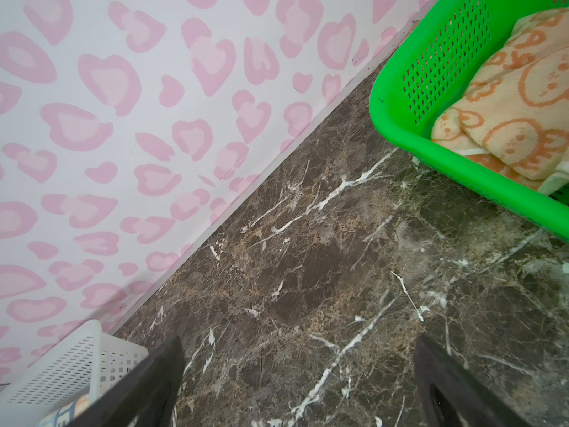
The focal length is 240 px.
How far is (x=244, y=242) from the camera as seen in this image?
410mm

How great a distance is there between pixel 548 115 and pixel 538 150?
0.034 metres

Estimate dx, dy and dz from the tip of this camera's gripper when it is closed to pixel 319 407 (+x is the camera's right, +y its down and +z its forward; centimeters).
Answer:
(3.5, 15.1, 17.1)

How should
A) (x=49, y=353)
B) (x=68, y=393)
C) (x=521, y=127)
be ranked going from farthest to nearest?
1. (x=68, y=393)
2. (x=49, y=353)
3. (x=521, y=127)

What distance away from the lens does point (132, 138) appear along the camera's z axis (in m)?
0.341

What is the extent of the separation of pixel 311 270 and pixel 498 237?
20.9cm

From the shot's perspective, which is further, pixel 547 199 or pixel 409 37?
pixel 409 37

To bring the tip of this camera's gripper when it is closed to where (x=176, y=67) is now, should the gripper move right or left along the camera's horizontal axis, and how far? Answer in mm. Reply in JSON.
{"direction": "left", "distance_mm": 141}

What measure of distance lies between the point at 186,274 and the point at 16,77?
325mm

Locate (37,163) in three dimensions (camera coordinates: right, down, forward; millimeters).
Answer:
(-307, -58, 314)

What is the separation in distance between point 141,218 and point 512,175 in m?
0.516

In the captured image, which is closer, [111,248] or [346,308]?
[346,308]

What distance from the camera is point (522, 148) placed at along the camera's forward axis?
230mm

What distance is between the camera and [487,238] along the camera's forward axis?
9.22 inches

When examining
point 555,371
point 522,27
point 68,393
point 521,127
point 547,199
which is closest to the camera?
point 547,199

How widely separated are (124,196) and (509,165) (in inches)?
19.83

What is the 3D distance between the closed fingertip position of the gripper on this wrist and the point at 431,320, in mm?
211

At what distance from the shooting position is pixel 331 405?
25.9cm

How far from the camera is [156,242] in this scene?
46.7 centimetres

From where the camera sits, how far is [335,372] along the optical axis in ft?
0.879

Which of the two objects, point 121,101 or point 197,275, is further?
point 197,275

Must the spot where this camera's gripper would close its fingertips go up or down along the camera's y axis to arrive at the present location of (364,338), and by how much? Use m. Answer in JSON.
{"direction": "down", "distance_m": 0.080}

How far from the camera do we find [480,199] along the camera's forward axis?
0.817 feet

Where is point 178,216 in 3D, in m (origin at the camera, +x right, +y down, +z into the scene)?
(-0.194, 0.005, 0.453)

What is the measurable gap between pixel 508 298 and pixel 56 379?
68.6 cm

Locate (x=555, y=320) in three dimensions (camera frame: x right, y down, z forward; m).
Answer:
(0.230, 0.085, 0.191)

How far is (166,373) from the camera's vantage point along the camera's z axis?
86mm
